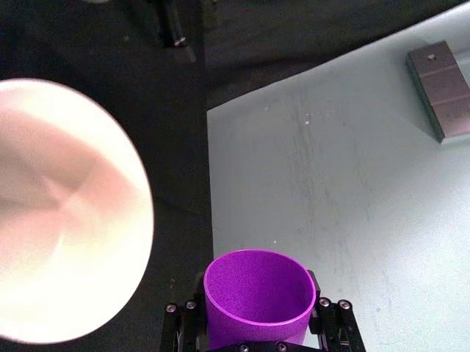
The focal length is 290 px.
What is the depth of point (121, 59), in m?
0.36
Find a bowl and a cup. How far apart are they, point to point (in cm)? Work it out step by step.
Bowl: pixel (67, 213), depth ≈ 21.8 cm
Cup: pixel (257, 297), depth ≈ 16.0 cm
Gap across the image ≈ 14.5 cm
Depth gap = 21.8 - 16.0 = 5.8 cm
Straight-line distance = √(gap across the image² + depth gap²) = √(14.5² + 5.8²) = 15.6 cm
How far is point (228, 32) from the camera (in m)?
0.82
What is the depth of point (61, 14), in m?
0.29
